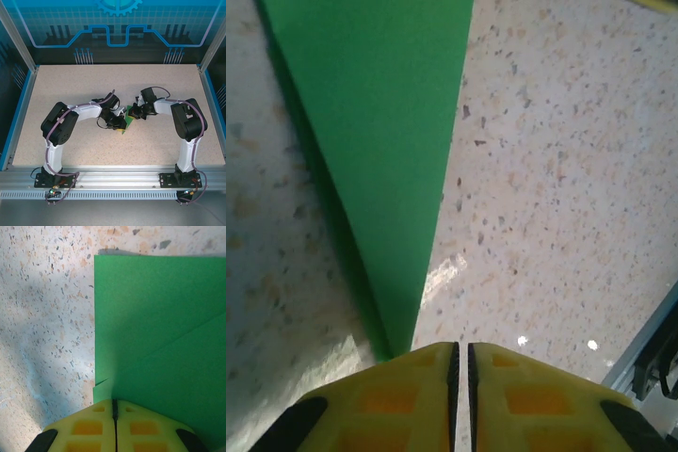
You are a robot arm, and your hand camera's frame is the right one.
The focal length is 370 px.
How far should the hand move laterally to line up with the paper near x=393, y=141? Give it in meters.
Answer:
left 0.015 m
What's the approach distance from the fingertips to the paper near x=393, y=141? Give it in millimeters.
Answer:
10 mm
